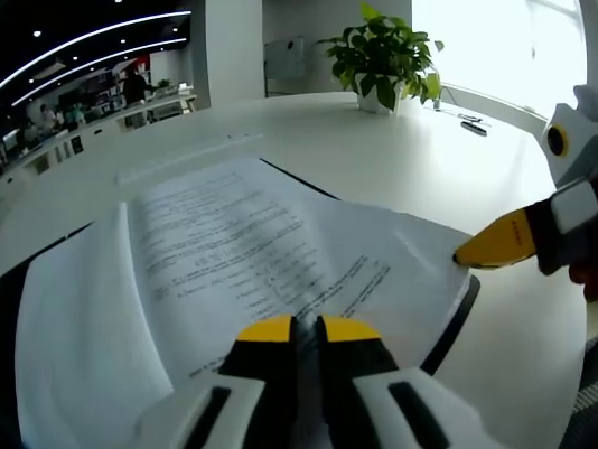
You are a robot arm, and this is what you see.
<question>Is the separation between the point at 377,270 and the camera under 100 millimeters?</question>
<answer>no</answer>
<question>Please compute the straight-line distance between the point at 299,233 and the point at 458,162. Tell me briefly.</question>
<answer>333 millimeters</answer>
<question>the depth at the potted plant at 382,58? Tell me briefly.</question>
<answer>That's 508 millimeters.</answer>
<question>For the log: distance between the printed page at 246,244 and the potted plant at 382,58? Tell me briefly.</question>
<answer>It comes to 639 millimeters.</answer>
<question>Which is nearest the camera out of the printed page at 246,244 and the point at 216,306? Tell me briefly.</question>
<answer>The point at 216,306 is in front.</answer>
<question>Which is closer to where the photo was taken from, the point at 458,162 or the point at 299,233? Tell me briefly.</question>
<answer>That's the point at 299,233.</answer>
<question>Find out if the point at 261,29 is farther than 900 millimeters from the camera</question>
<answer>yes</answer>
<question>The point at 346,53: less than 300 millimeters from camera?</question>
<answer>no</answer>
